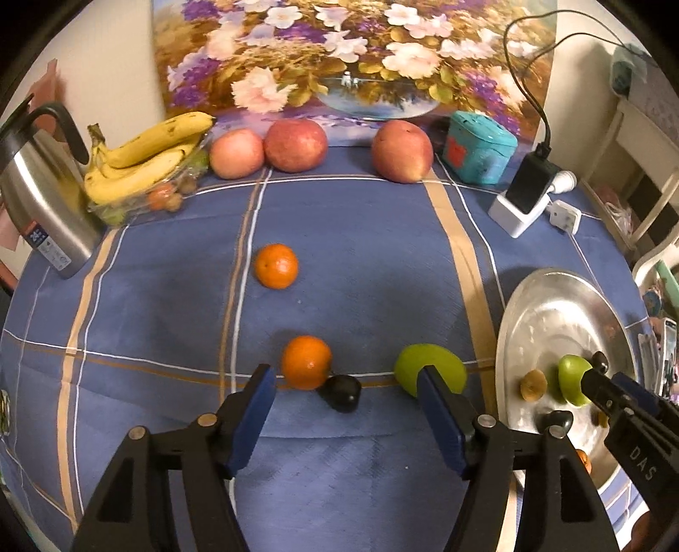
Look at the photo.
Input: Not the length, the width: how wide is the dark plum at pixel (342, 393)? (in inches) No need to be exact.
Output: About 1 in
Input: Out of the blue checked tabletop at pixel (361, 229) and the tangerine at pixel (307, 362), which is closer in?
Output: The tangerine
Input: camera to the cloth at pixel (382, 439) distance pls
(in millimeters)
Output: About 160 mm
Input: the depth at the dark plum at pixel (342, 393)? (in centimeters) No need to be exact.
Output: About 16 cm
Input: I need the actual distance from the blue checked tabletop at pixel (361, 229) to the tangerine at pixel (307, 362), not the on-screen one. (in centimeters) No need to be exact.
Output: About 14 cm
